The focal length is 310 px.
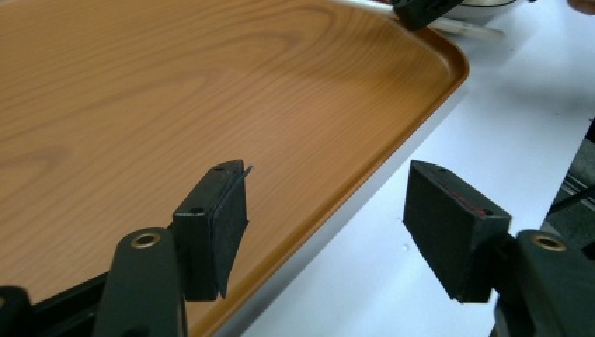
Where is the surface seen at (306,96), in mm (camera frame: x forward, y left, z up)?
(206, -6, 49)

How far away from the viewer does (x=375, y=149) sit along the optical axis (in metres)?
0.193

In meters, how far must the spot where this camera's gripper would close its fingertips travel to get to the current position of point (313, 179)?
0.061

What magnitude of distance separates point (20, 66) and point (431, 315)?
10.61 inches

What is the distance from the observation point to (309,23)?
0.247 m

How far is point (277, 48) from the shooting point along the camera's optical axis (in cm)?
22.6

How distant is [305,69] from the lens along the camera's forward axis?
220 mm

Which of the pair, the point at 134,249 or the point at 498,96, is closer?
the point at 134,249

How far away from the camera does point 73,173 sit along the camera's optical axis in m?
0.154

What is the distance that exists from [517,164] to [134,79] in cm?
26.2

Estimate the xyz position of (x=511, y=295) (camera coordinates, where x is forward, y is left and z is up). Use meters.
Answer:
(0.066, -0.047, -0.028)

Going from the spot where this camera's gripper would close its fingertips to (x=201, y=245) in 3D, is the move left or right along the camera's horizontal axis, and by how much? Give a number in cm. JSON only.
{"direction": "left", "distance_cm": 3.2}

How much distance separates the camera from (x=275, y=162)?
0.177 m

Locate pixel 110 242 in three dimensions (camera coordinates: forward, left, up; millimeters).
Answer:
(140, 87, -34)

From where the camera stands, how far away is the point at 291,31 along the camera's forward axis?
23.8cm

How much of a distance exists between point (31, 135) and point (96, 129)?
0.031 m

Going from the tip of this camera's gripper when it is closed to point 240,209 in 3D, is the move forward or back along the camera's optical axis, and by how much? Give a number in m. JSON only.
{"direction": "back", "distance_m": 0.017}

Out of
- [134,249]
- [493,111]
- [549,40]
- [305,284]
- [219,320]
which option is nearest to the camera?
[134,249]

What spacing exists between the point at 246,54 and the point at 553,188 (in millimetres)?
231

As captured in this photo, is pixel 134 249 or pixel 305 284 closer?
pixel 134 249

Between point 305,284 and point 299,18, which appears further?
point 299,18

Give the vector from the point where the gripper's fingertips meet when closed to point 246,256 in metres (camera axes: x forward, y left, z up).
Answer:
(0.034, 0.034, -0.035)

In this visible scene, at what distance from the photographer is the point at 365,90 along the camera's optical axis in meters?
0.219

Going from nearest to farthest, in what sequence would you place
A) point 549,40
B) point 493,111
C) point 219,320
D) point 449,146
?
point 219,320
point 449,146
point 493,111
point 549,40

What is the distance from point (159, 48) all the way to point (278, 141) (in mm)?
108

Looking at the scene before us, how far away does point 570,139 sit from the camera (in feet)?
0.760

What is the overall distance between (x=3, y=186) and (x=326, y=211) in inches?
6.23
